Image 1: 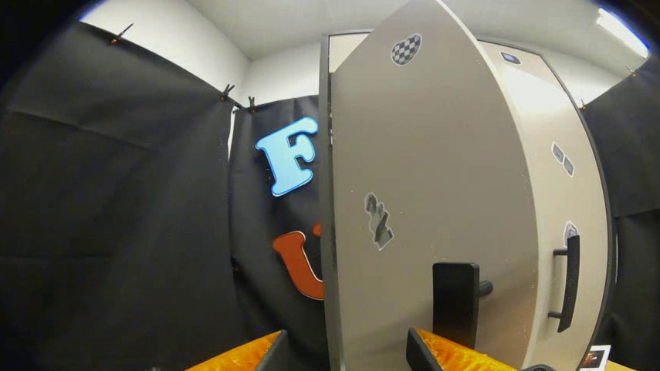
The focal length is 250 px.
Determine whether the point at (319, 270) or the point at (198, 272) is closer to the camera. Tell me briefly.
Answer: I'd say the point at (198, 272).
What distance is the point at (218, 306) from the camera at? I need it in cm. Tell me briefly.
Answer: It's 73.4 cm away.
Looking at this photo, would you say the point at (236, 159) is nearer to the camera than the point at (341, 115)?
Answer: no
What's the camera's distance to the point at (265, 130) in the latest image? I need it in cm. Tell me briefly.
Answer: Its depth is about 104.0 cm.
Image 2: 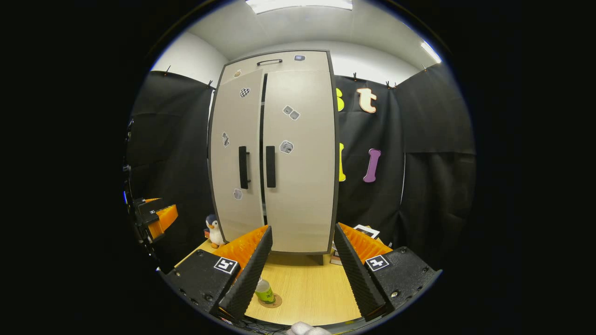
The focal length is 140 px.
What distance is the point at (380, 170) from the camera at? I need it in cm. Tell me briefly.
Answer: Approximately 102.0 cm.
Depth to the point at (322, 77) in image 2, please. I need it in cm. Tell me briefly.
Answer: Somewhere near 39.7 cm.
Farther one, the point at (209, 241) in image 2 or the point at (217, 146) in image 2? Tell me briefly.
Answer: The point at (209, 241) in image 2, I'd say.
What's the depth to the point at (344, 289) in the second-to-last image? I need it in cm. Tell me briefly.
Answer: I'd estimate 28.3 cm.
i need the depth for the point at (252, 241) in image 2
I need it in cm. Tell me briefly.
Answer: It's roughly 11.4 cm from the lens.
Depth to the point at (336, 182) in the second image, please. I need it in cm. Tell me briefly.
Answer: Somewhere near 47.4 cm.
